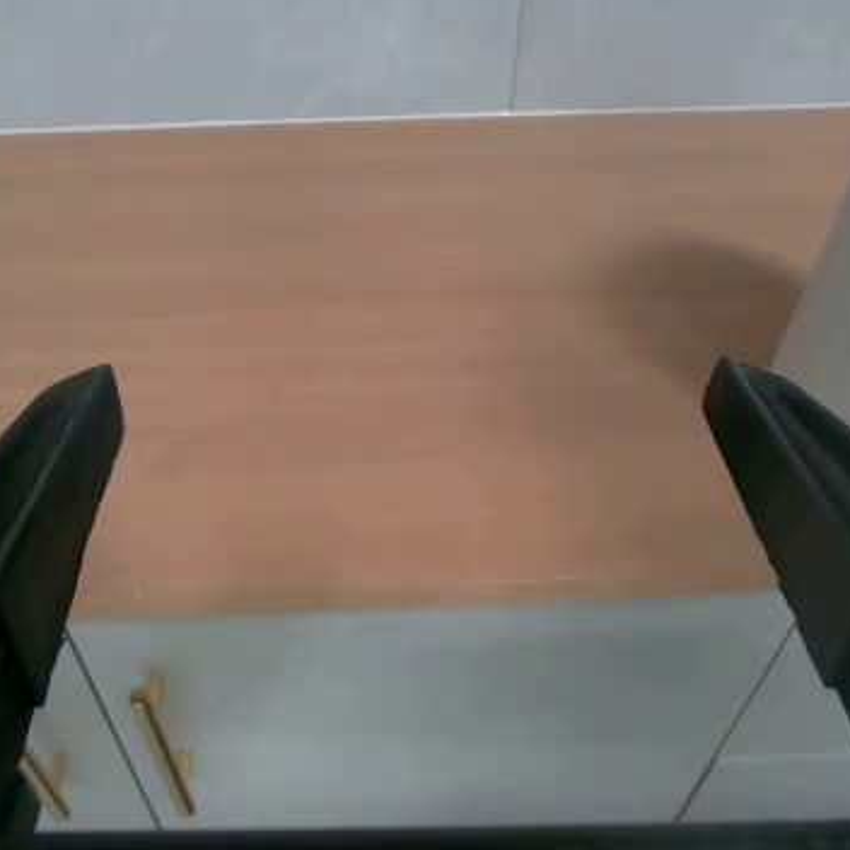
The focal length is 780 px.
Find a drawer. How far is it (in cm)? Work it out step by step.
Pixel: (510, 715)
Endpoints: (121, 733), (739, 706)
Span in the image = √((739 − 121)² + (733 − 706)²) = 619 px
Physical span ≈ 38.4 cm
Depth = focal length × physical span ÷ span in the image = 780 × 38.4 ÷ 619 = 48.4 cm
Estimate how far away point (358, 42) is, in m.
0.770
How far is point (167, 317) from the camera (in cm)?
53.6
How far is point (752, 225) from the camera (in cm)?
63.5
